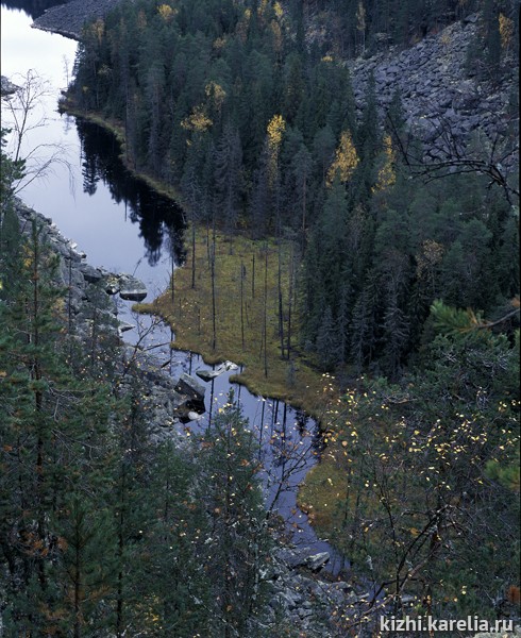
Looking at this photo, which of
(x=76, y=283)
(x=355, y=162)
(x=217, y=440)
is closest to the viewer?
(x=217, y=440)

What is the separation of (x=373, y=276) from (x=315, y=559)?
79.5ft

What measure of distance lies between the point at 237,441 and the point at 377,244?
3588 centimetres

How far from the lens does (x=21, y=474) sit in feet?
62.0

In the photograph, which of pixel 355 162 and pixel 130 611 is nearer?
pixel 130 611

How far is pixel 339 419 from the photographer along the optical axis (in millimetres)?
23188

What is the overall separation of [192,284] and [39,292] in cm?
5053

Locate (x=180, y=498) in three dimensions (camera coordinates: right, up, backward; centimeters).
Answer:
(-258, -576, -2330)

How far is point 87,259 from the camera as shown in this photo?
73.4 meters

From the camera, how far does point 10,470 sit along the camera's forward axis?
17.5m

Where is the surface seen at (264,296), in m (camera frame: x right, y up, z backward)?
(0.35, 2.14, -67.75)

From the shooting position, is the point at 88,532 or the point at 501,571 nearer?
the point at 88,532

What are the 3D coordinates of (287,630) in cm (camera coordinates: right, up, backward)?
(81, -928, -2161)

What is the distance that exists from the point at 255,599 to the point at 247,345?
38350 mm

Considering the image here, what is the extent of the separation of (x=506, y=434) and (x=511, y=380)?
5.51 feet

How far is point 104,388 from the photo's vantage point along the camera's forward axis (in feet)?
63.8

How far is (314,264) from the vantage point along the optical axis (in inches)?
2397

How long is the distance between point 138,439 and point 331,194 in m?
47.0

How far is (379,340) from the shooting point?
2074 inches

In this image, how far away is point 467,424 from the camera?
20.0m

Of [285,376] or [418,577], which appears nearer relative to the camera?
[418,577]

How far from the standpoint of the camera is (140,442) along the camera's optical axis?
2369cm

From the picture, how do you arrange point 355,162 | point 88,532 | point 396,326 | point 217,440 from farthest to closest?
point 355,162 → point 396,326 → point 217,440 → point 88,532
